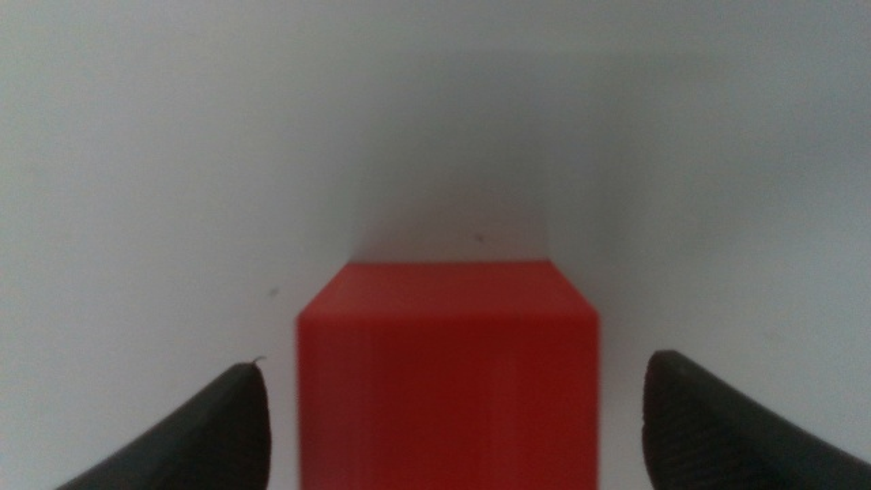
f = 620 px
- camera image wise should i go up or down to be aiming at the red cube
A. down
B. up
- B
